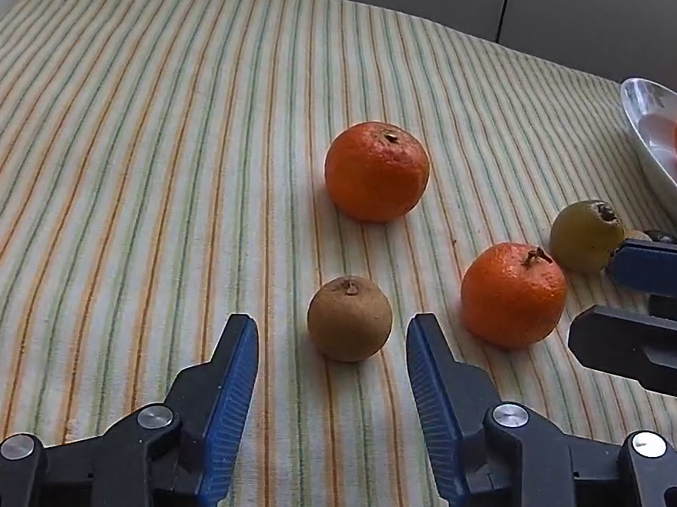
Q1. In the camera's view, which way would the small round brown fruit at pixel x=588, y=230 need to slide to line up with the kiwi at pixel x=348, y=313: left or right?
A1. Left

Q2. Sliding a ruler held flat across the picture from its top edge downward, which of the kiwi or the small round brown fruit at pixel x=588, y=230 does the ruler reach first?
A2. The small round brown fruit

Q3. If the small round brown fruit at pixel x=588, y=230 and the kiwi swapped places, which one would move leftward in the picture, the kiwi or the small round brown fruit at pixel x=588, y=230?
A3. The small round brown fruit

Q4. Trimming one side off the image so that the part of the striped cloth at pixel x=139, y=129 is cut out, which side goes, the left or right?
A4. Left

